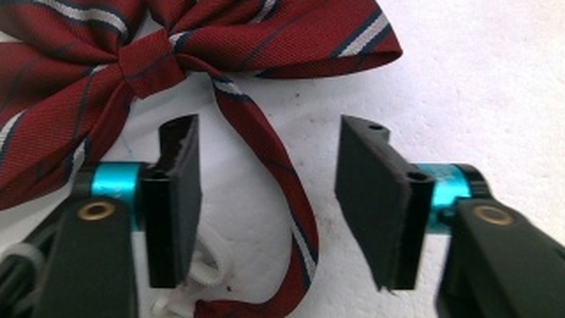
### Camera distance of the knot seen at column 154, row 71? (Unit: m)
0.114

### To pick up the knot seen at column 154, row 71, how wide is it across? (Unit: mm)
17

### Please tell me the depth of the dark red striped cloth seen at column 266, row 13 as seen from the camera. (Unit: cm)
11.8

